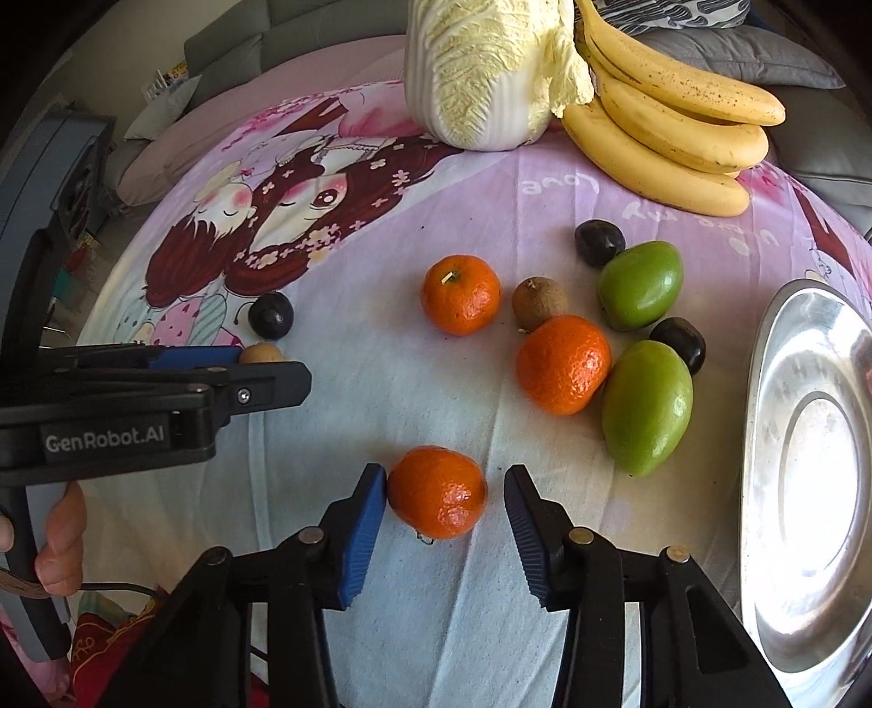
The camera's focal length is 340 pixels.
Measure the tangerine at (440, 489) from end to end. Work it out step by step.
Actual size ≈ 3.3 cm
Edges: (406, 523), (471, 459)
Size in the image = √((471 − 406)² + (523 − 459)²) = 91 px
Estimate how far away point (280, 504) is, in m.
0.142
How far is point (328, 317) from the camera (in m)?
0.174
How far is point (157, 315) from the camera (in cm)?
21.2
